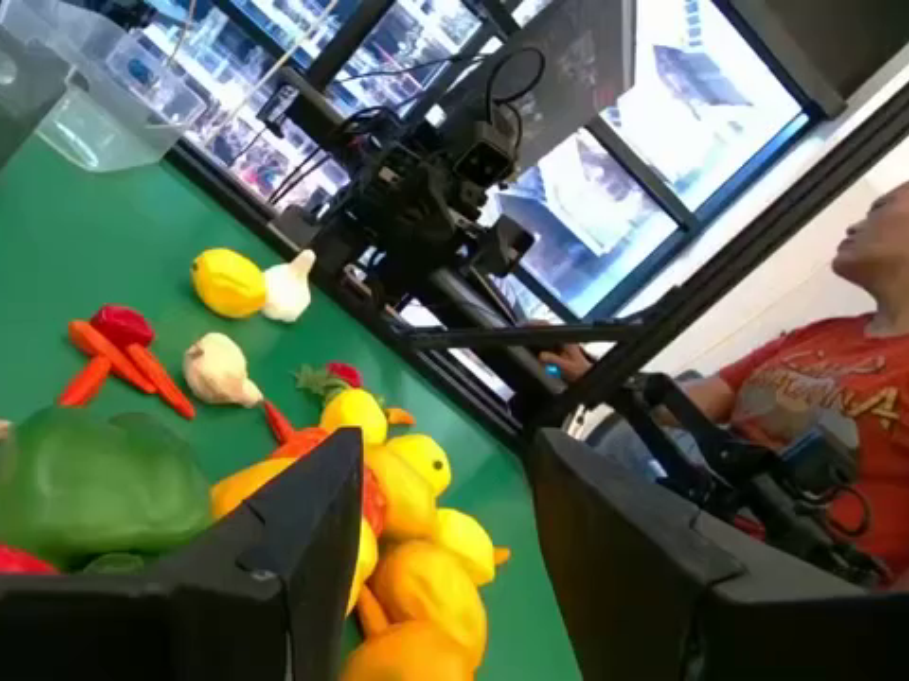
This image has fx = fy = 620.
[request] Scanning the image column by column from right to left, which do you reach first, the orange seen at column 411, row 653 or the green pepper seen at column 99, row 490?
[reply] the orange
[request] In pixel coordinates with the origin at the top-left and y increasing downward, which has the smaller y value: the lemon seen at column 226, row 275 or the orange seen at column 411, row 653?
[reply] the lemon
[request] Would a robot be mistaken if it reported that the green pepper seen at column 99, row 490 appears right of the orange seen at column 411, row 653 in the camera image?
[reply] yes
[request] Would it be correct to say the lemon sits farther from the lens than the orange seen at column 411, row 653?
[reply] yes
